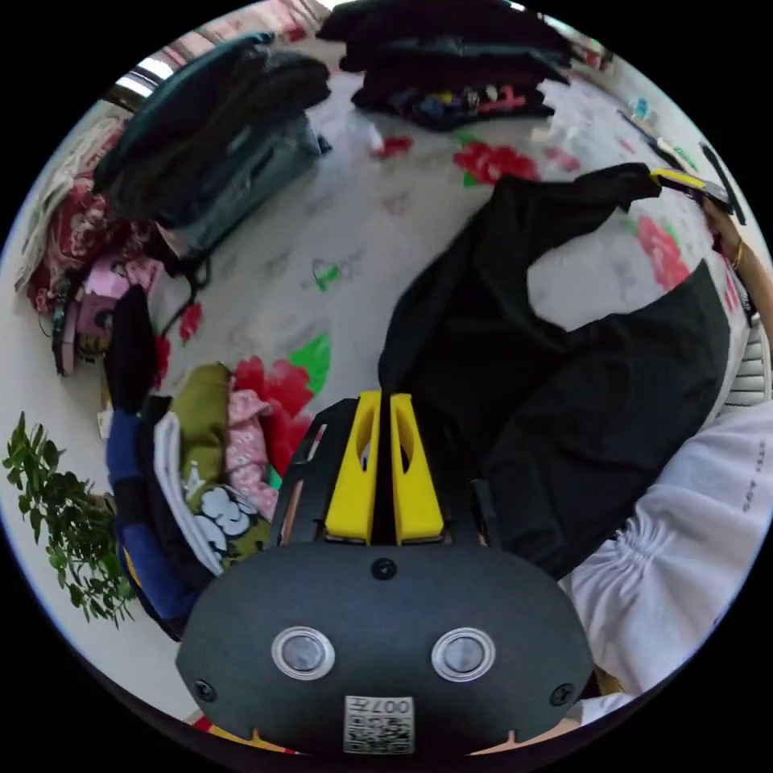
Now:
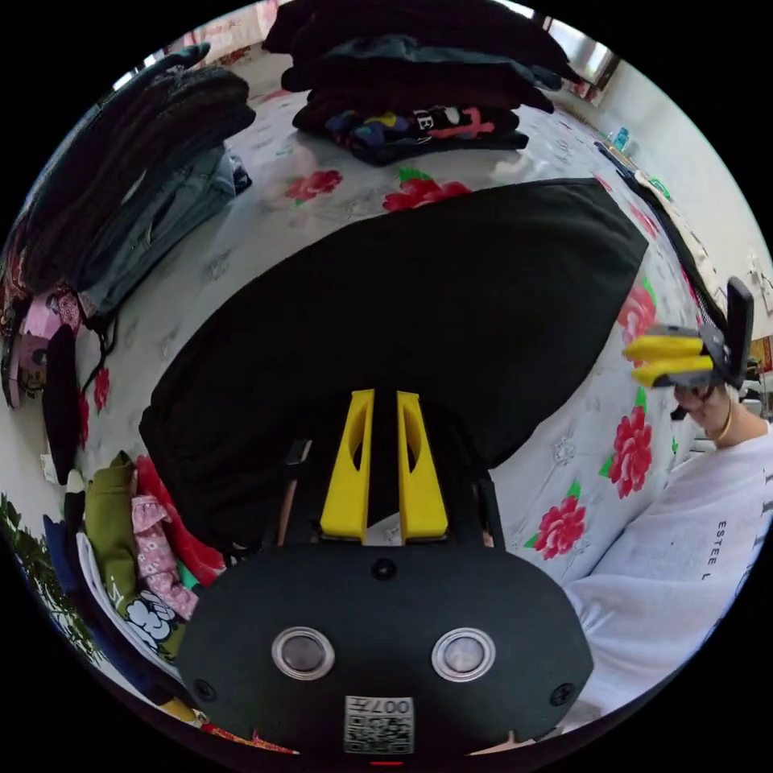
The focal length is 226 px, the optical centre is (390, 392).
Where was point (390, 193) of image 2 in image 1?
[456, 153]
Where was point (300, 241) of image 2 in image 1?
[394, 185]
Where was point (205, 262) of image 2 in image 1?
[308, 203]
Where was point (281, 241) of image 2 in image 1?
[378, 186]
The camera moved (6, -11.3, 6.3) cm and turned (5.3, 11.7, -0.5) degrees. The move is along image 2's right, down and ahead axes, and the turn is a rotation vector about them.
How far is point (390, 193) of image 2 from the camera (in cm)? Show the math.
Same point in image 1: (456, 153)
Lens distortion: too large to triangulate
Depth ≈ 23.6 cm
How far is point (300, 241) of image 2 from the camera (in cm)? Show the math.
Same point in image 1: (394, 185)
Lens distortion: too large to triangulate
Depth ≈ 22.4 cm
